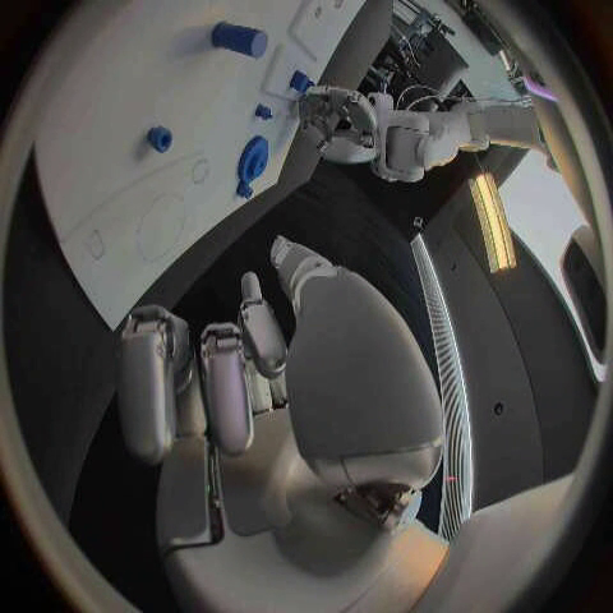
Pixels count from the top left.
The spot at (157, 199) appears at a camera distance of 4.3 in.
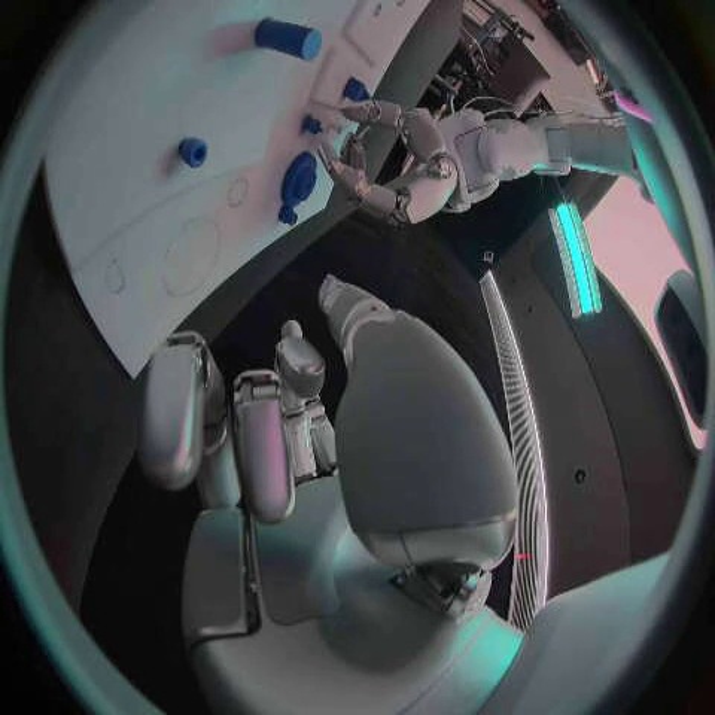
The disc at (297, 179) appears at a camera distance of 7.7 in.
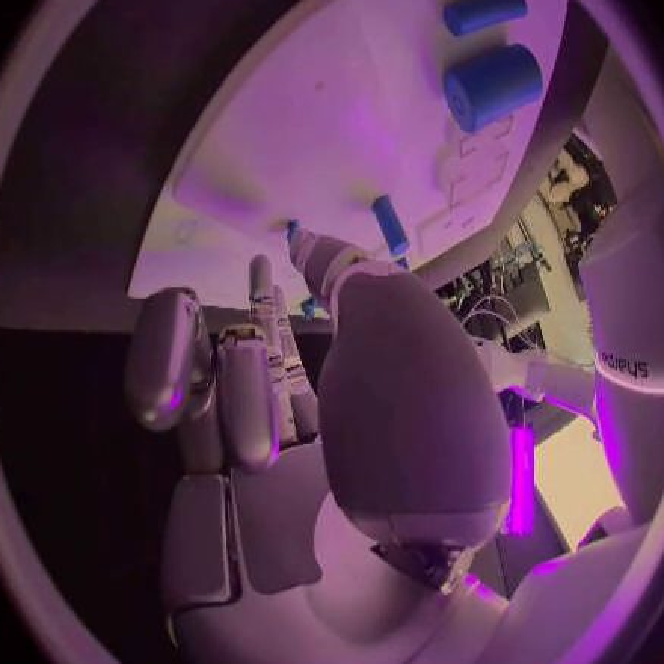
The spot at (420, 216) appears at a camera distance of 8.0 in.
